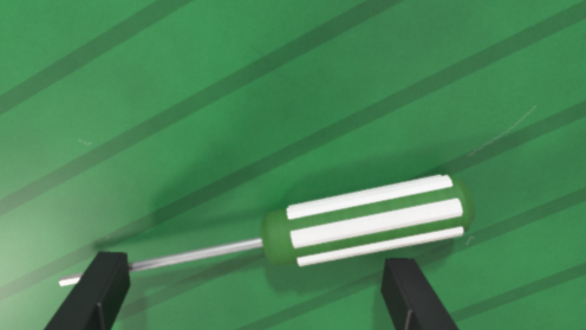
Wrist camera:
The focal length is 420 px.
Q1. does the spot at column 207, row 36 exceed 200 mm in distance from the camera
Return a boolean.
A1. False

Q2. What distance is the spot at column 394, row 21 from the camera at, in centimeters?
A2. About 12.7 cm.

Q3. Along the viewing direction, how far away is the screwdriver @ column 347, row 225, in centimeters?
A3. About 13.1 cm.

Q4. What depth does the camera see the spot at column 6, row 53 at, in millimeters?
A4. About 126 mm.

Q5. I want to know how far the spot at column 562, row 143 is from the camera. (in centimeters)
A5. About 14.3 cm.

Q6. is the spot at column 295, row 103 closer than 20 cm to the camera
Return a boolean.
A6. True

